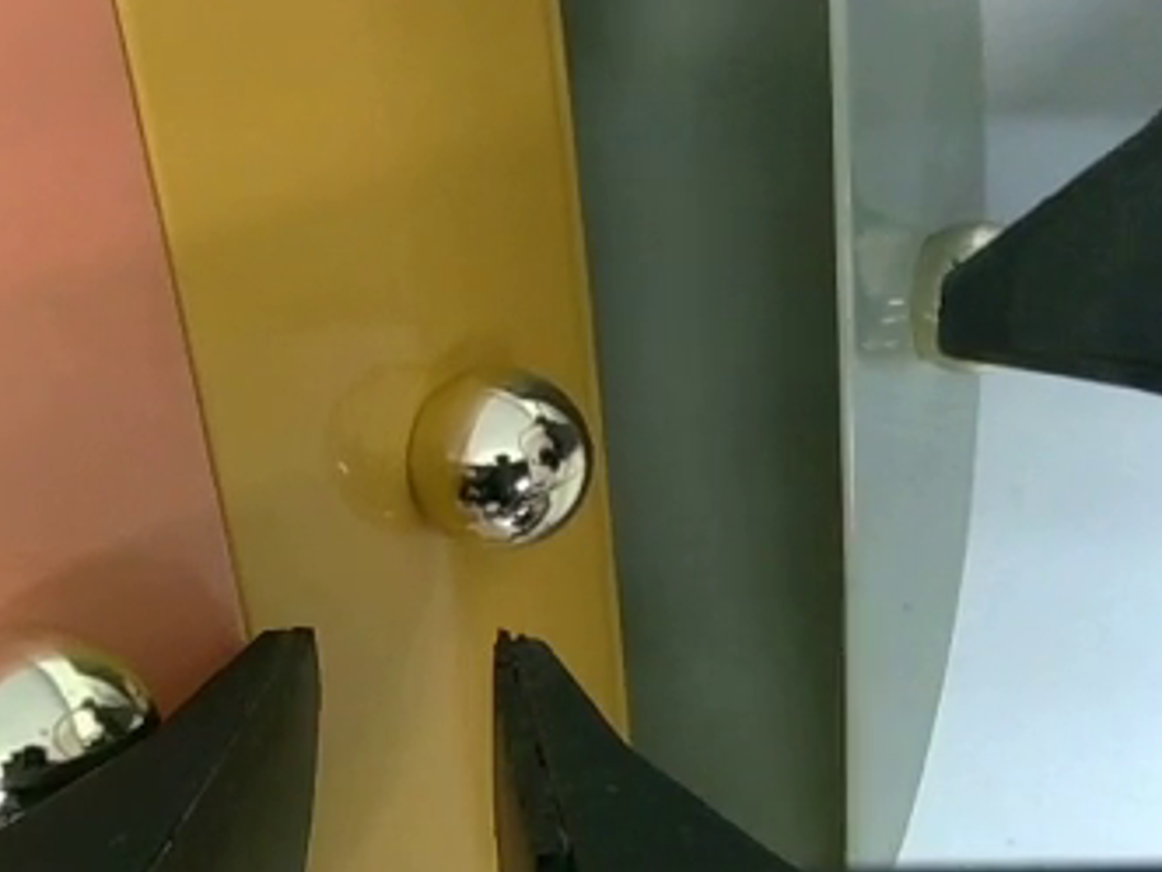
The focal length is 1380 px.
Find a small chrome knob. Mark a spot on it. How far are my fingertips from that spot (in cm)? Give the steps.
Where the fingertips would meet: at (391, 659), depth: about 14.9 cm
Small chrome knob: at (498, 443), depth: about 16.2 cm
Ahead = object depth - fingertip depth = 16.2 - 14.9 = 1.3 cm
Right of the fingertips: about 1.2 cm
Down from the fingertips: about -2.4 cm
Distance = sqrt(ahead^2 + right^2 + down^2) = sqrt(1.3^2 + 1.2^2 + (-2.4)^2) = 3.0 cm
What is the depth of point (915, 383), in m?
0.20
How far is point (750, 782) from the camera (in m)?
0.21
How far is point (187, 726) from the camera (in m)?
0.11
